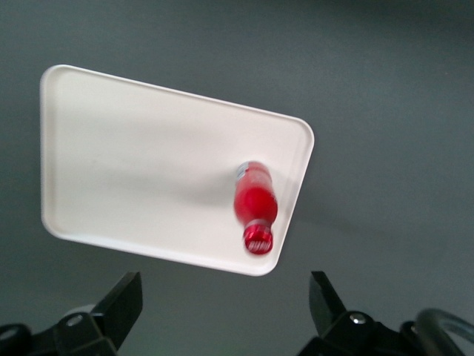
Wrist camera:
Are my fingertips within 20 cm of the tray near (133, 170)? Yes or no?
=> No.
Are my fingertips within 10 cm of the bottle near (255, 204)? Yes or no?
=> No.
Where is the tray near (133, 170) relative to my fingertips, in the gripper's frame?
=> 15.2 cm left, 3.0 cm up, 27.9 cm forward.
